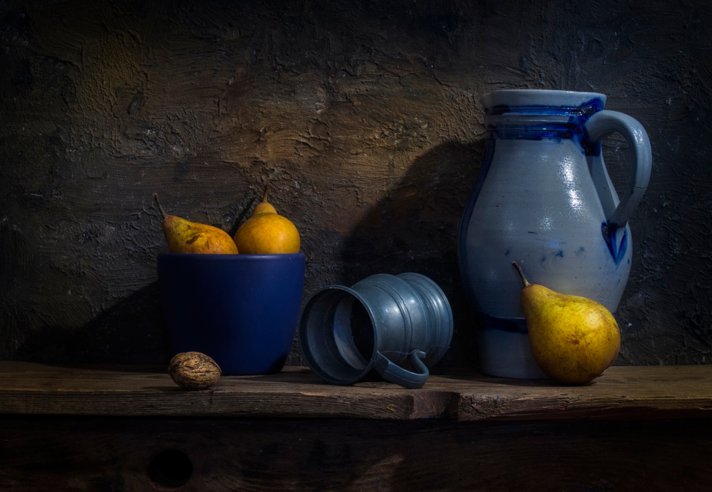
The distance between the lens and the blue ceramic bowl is thirty-one inches.
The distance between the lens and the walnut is twenty-nine inches.
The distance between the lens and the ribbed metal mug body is thirty inches.
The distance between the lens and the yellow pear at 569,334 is twenty-nine inches.
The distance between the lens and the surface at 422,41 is thirty-five inches.
